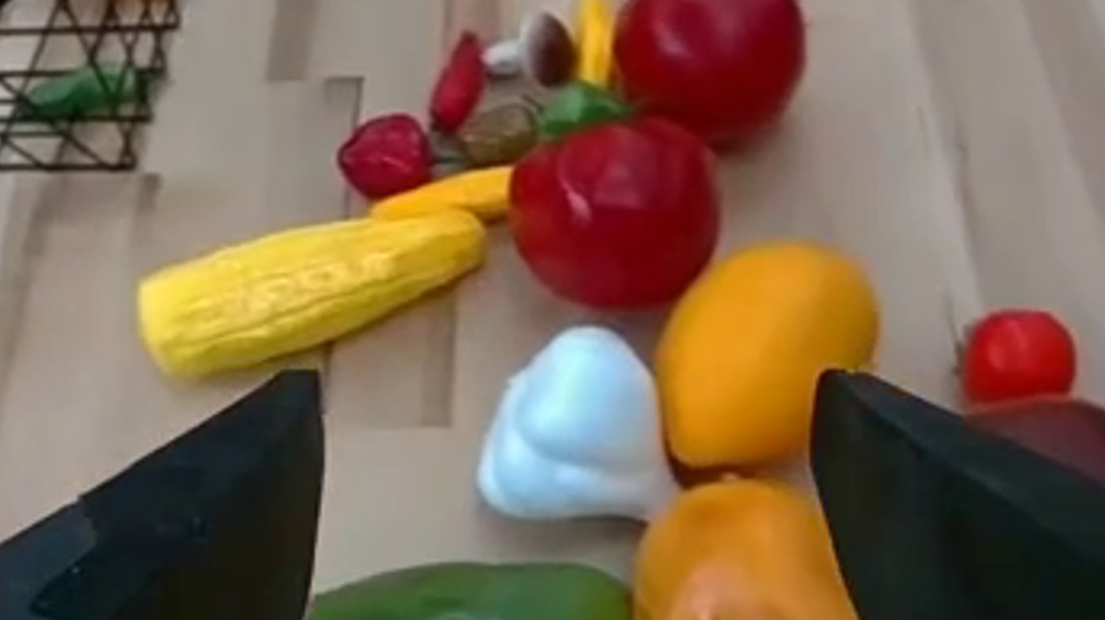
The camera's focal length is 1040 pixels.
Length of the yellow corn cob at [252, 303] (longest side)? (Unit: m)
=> 0.119
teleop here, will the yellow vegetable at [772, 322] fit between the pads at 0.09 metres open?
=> Yes
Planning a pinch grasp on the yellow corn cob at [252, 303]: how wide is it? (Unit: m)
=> 0.038
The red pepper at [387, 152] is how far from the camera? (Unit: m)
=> 0.384
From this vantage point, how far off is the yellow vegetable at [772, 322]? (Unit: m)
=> 0.295
